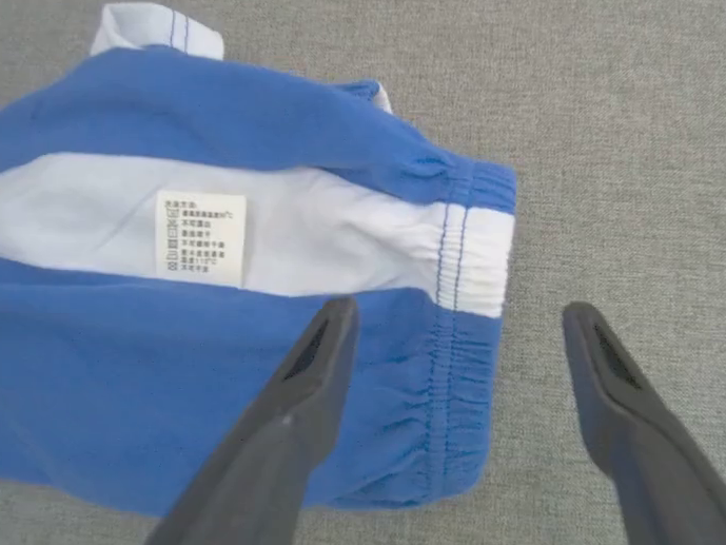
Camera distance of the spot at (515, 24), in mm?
195 mm

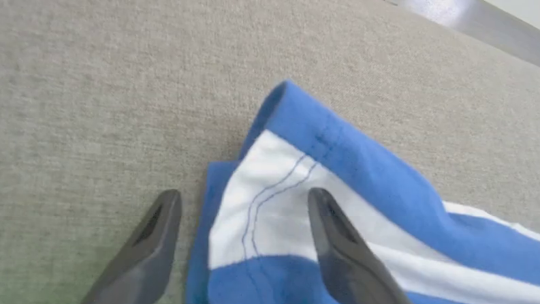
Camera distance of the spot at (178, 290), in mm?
101 mm

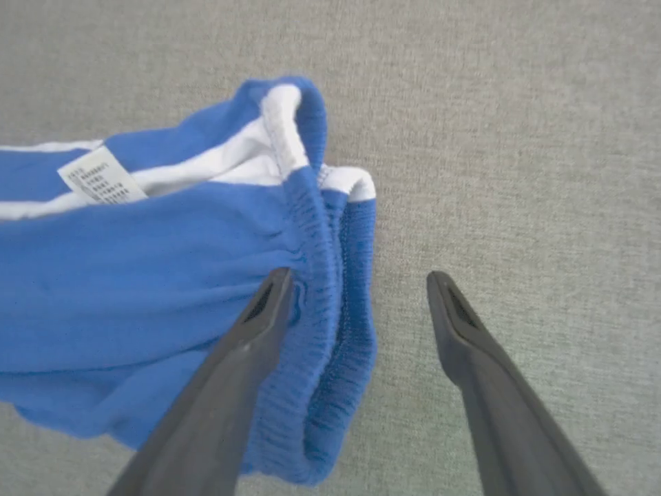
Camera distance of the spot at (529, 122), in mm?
133 mm

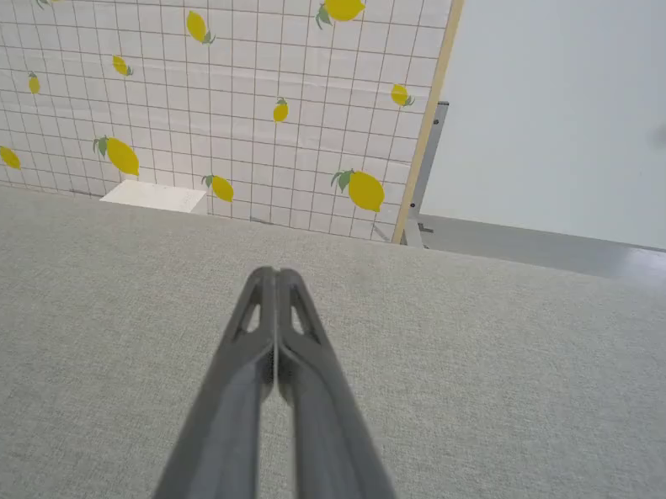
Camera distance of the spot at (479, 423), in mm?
277 mm

